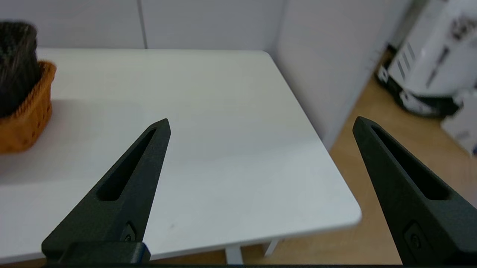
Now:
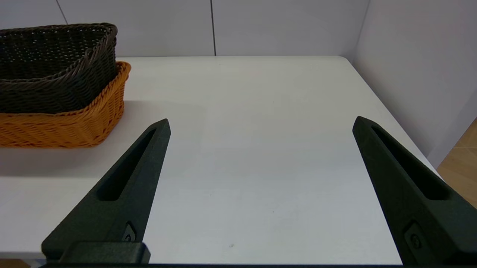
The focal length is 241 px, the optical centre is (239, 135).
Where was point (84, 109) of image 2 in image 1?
[10, 117]
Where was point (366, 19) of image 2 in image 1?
[281, 20]
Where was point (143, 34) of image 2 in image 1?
[62, 23]
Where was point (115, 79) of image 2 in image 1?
[40, 82]
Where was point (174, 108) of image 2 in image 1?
[107, 106]
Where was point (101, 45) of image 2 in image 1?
[22, 50]
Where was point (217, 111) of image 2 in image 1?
[151, 107]
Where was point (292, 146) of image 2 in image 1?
[220, 138]
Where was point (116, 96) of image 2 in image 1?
[43, 99]
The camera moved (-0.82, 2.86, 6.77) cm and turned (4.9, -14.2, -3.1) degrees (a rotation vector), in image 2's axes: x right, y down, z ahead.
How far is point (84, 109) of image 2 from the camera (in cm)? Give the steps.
Match in image 1: (10, 117)
Lens distortion: small
With the camera's turn undone = (10, 117) rotated by (-4.9, 14.2, 3.1) degrees = (105, 130)
Parallax in x = 105 - 84 = 21 px
Pixels from centre = 105 - 239 = -134 px
Depth = (focal length * move right - pixels from centre * move ahead) / parallax = (241 * (-0.82) - (-134) * 6.77) / 21 = (-197.62 - (-907.18)) / 21 = 709.56 / 21 = 33.8 cm
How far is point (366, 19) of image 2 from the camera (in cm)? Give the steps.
Match in image 1: (281, 20)
Lens distortion: small
With the camera's turn undone = (281, 20) rotated by (-4.9, 14.2, 3.1) degrees = (350, 41)
Parallax in y = 41 - 19 = 22 px
Pixels from centre = 41 - 135 = -94 px
Depth = (focal length * move down - pixels from centre * move ahead) / parallax = (241 * 2.86 - (-94) * 6.77) / 22 = (689.26 - (-636.38)) / 22 = 1325.64 / 22 = 60.3 cm
